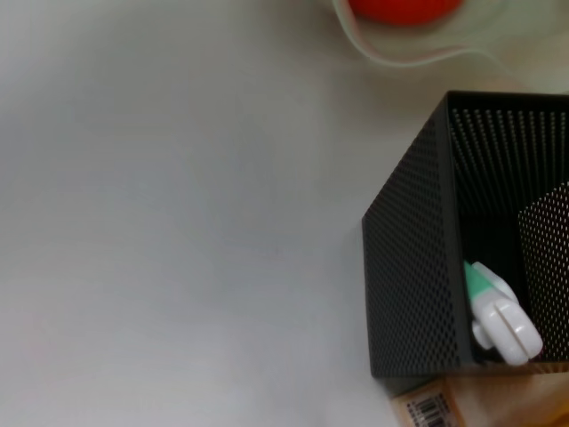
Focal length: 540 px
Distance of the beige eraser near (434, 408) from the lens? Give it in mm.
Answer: It's roughly 227 millimeters from the lens.
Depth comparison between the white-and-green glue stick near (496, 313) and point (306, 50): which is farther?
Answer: Point (306, 50) is more distant.
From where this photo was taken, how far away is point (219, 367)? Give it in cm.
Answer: Roughly 22.5 centimeters from the viewpoint.
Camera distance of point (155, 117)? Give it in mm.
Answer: Depth: 261 millimeters.
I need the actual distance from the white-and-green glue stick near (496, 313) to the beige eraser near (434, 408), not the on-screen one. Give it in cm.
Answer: Best guess: 12.2 centimeters.
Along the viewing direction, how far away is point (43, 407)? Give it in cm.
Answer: Its depth is about 21.5 centimeters.
